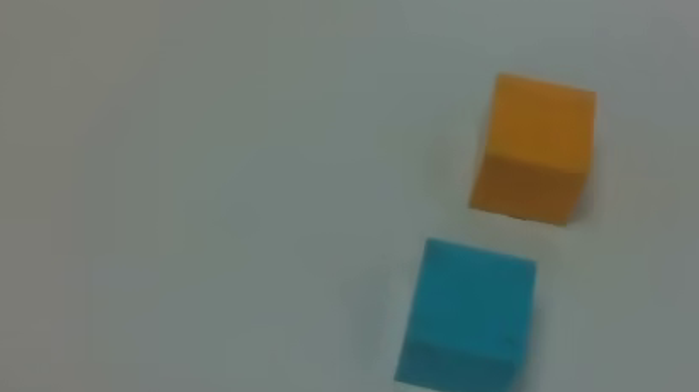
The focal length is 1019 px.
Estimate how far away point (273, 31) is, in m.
0.459
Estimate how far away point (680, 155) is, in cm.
44.2
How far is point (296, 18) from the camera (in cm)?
46.5
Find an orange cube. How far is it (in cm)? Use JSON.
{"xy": [533, 148], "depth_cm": 38.4}
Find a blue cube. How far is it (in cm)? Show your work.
Location: (465, 316)
Endpoints: (412, 309), (528, 335)
Span in pixels = √((528 − 412)² + (335 − 309)²) = 119 px
Real span ≈ 4.0 cm
Distance from the camera = focal length × real span ÷ span in pixels = 1019 × 4.0 ÷ 119 = 34.3 cm
